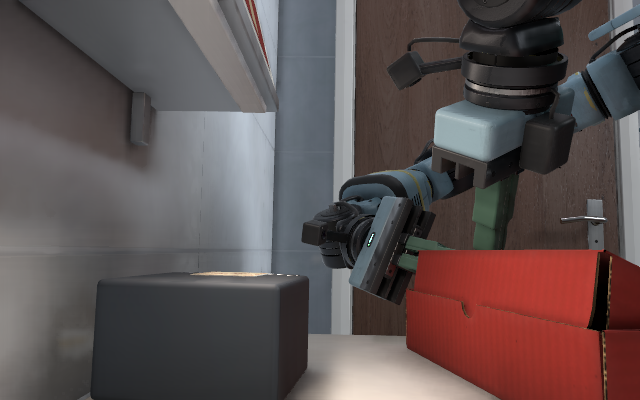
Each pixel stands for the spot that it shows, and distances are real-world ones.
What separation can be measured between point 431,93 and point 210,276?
116.6cm

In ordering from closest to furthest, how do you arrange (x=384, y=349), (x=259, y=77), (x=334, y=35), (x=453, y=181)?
(x=259, y=77) < (x=384, y=349) < (x=453, y=181) < (x=334, y=35)

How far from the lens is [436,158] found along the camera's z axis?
361mm

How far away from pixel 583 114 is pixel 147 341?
2.295 feet

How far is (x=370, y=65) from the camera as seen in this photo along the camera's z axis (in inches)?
55.57

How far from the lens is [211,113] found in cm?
73.0

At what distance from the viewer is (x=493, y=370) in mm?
329

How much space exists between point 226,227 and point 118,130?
44.0 centimetres

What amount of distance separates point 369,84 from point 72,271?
3.833 ft

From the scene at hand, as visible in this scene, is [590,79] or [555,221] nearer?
[590,79]

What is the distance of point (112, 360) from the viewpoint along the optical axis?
0.305m

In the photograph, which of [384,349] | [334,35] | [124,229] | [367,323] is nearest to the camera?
[124,229]

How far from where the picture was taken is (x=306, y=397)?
32.1 centimetres

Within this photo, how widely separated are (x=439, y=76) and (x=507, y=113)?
1.133m

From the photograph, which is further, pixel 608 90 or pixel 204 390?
pixel 608 90

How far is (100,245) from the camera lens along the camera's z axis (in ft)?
1.274

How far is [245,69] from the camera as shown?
0.362 meters

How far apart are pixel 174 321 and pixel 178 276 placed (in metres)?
0.059

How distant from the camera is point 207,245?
0.719 m

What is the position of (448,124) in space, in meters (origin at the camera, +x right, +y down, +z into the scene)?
(0.089, -0.052, 0.341)

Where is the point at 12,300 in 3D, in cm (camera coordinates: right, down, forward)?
(-17.7, 5.8, 28.3)

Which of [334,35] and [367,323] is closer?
[367,323]

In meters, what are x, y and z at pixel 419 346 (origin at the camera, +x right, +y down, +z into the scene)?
(0.092, 0.136, 0.457)
